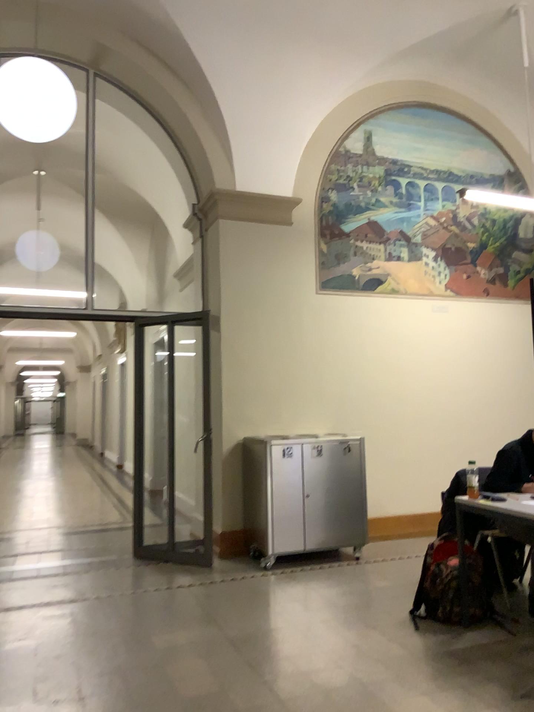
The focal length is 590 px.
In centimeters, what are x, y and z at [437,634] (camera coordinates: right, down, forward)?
(91, 152, 315)

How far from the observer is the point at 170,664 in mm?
2861

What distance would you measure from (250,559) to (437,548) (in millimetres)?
1678

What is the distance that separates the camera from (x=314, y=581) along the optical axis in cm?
409

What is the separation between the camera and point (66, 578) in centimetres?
429

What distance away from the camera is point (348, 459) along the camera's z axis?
4988 millimetres

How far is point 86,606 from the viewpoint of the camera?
3.71 meters

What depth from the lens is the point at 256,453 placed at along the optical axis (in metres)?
4.95

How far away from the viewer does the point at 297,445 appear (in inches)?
187

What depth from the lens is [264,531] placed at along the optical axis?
4.64m

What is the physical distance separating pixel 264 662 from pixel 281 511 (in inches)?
72.1

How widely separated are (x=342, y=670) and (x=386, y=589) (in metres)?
1.21

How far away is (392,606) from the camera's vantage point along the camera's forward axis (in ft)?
11.7

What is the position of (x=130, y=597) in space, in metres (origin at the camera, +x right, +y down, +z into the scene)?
(-0.88, 1.63, 3.86)

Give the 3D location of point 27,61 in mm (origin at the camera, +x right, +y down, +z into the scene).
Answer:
(-1395, -1682, 3463)

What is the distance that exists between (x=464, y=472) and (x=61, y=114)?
335 centimetres
